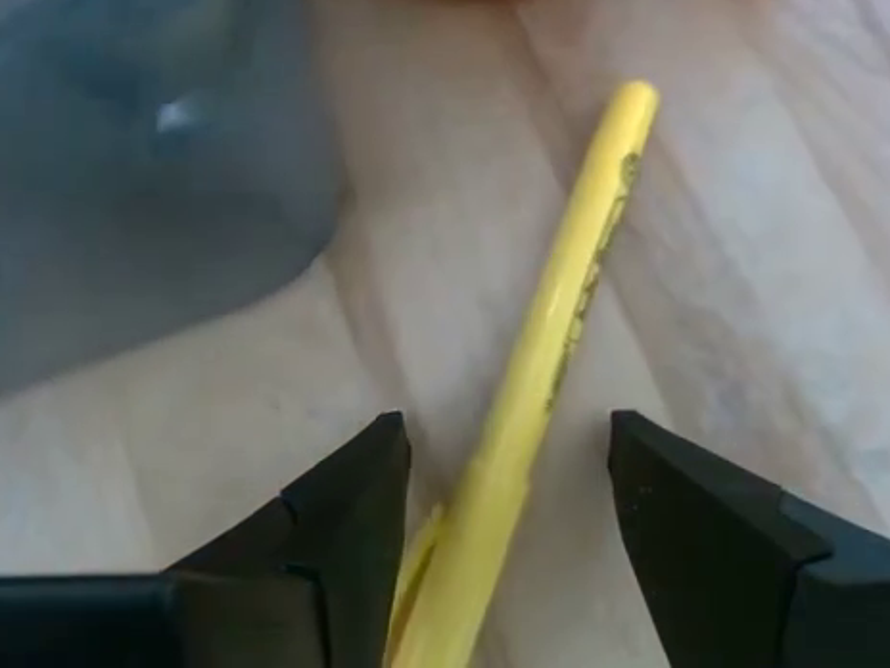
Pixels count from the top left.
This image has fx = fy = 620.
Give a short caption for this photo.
A robot gripper hovers above a wrinkled, pale surface with a slender object and a smooth grey item on it.
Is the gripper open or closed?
The gripper is open.
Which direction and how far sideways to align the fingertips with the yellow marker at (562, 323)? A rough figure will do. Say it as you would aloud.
One centimetre right.
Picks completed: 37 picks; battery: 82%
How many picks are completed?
37 picks are completed.
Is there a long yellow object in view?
Yes, there is a long, thin yellow object in view.
